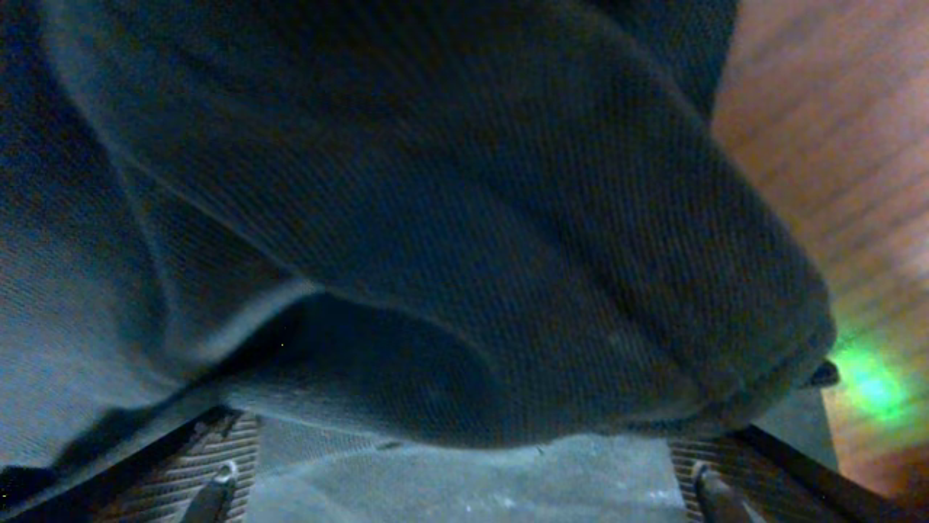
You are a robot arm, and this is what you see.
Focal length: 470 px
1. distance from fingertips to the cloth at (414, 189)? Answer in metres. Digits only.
0.055
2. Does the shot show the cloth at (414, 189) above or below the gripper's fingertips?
above
